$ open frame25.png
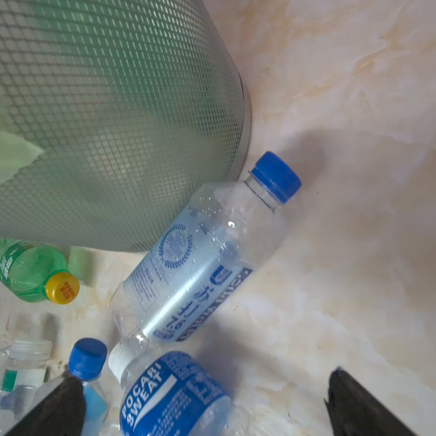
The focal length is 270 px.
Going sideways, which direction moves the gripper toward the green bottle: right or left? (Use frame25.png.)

left

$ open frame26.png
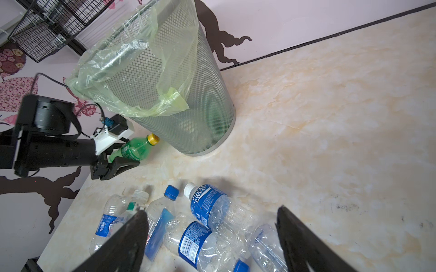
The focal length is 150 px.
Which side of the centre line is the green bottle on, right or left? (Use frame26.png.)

left

